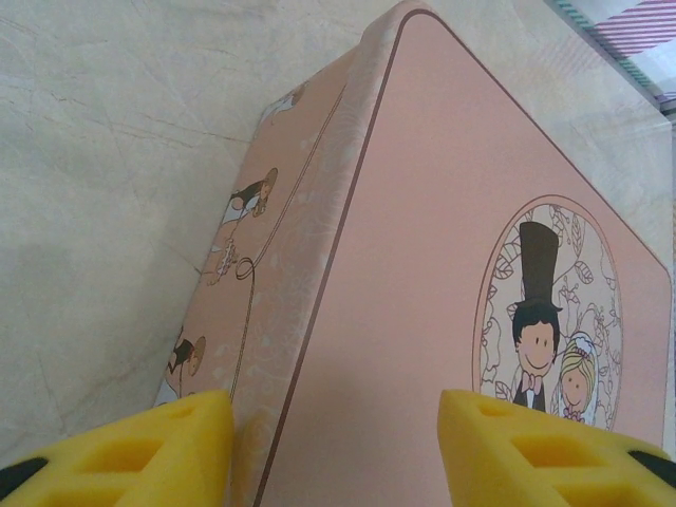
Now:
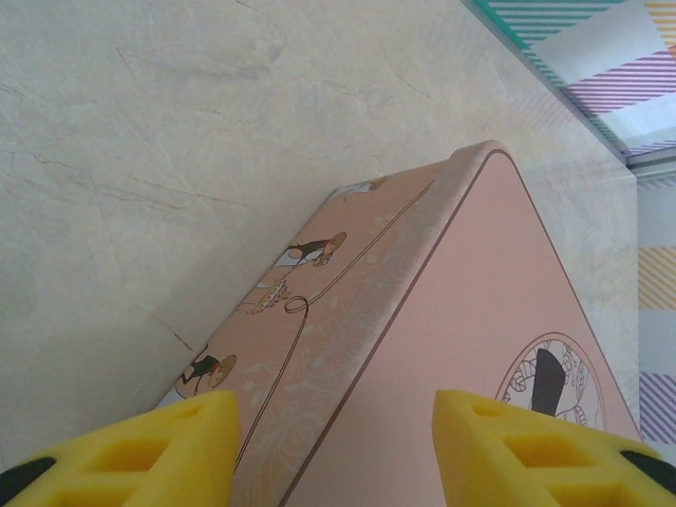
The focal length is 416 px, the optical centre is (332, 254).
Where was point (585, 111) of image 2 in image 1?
[614, 53]
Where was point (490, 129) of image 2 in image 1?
[509, 71]
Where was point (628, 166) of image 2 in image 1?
[664, 112]
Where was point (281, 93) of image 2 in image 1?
[288, 33]
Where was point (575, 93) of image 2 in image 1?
[602, 33]
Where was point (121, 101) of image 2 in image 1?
[131, 41]
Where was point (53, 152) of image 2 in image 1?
[68, 90]
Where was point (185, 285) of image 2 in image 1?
[202, 221]
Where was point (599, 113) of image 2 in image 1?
[629, 54]
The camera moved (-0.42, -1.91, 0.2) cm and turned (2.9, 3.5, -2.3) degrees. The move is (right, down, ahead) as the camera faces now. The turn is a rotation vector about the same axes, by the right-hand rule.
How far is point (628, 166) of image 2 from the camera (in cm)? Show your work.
Match in image 1: (664, 112)
Lens distortion: small
With the camera's turn undone = (664, 112) rotated by (-2.9, -3.5, 2.3) degrees = (625, 153)
Parallax in y = 153 - 166 = -13 px
Pixels from centre = 153 - 254 = -101 px
Depth = (focal length · move down - pixels from centre · move ahead) / parallax = (416 · (-1.91) - (-101) · 0.2) / (-13) = (-794.56 - (-20.2)) / (-13) = -774.36 / (-13) = 59.6 cm
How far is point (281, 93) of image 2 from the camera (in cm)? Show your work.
Match in image 1: (288, 33)
Lens distortion: small
With the camera's turn undone = (288, 33) rotated by (-2.9, -3.5, 2.3) degrees = (272, 56)
Parallax in y = 56 - 93 = -37 px
Pixels from centre = 56 - 254 = -198 px
Depth = (focal length · move down - pixels from centre · move ahead) / parallax = (416 · (-1.91) - (-198) · 0.2) / (-37) = (-794.56 - (-39.6)) / (-37) = -754.96 / (-37) = 20.4 cm
